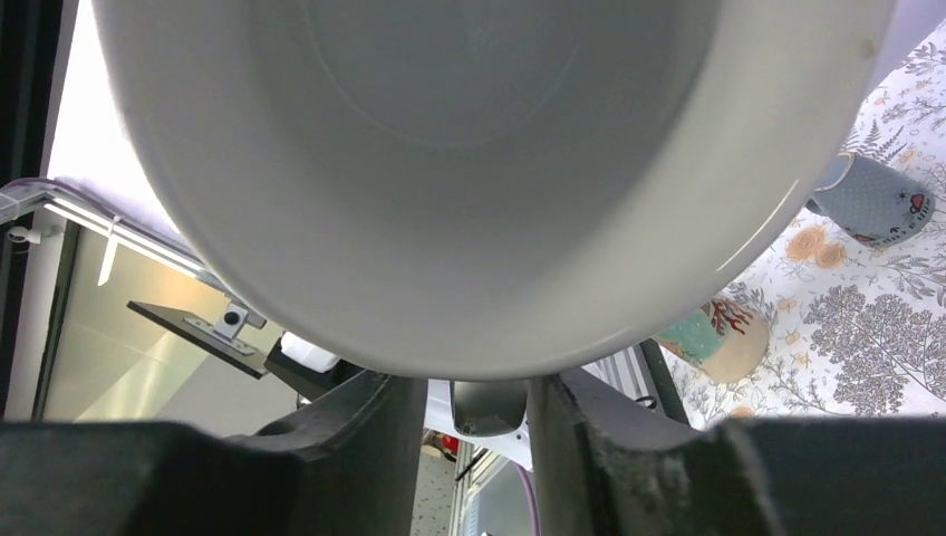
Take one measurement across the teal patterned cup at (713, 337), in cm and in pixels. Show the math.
Actual size ~ 8.2 cm
Edge pixels: (695, 366), (736, 304)
Size in the image = sqrt((736 - 695)**2 + (366 - 304)**2) = 74 px
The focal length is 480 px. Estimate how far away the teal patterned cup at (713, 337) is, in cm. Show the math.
Depth = focal length * actual size / size in the image = 480 * 8.2 / 74 = 53.2 cm
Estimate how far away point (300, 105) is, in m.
0.124
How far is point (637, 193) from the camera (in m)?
0.104
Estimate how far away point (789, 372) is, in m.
0.484
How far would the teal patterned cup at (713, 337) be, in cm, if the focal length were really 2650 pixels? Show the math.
Depth = focal length * actual size / size in the image = 2650 * 8.2 / 74 = 293.6 cm
